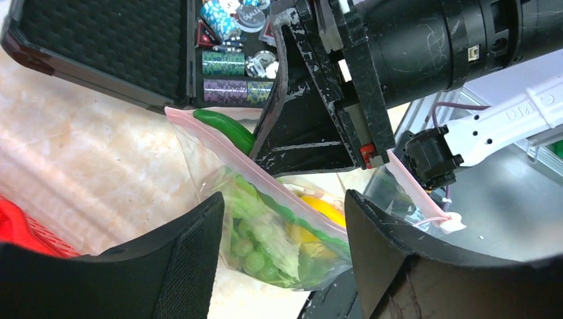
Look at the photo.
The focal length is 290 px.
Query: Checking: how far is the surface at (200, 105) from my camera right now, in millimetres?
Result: Depth: 451 millimetres.
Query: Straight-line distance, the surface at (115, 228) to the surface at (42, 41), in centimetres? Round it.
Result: About 25 centimetres.
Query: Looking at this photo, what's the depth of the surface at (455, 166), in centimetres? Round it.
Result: That's 40 centimetres.
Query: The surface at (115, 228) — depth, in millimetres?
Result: The camera is 405 millimetres from the surface at (115, 228).
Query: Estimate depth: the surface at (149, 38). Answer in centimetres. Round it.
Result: The surface at (149, 38) sits about 44 centimetres away.
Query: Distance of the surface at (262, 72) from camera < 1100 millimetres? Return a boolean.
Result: true
